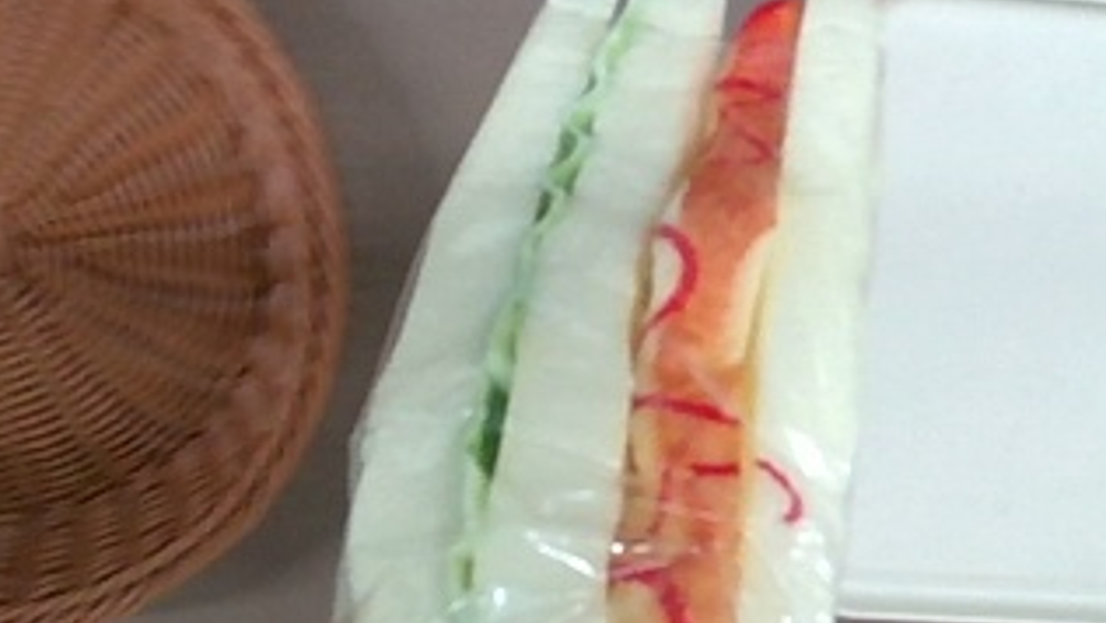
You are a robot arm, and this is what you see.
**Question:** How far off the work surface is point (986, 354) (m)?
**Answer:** Its height is 0.000 meters.

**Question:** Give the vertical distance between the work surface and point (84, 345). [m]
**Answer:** Its height is 0.016 meters.

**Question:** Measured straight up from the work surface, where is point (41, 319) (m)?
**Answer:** Its height is 0.016 meters.

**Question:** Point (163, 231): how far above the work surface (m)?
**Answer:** It's 0.015 meters up.

